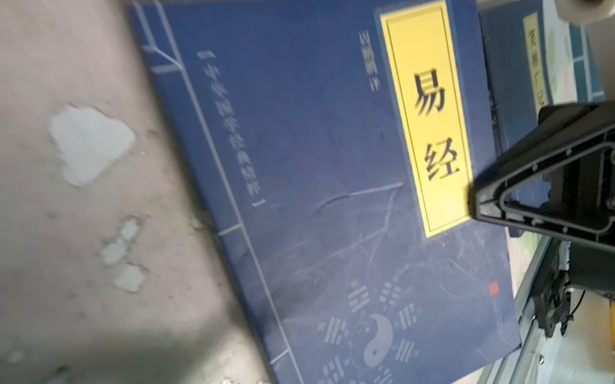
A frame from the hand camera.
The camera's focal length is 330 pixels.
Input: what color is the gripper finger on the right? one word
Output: black
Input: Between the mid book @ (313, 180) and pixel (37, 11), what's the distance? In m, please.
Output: 0.08
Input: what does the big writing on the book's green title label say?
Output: the label's yellow, it says 易经
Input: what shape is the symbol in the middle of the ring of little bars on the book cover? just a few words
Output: a round yin-yang
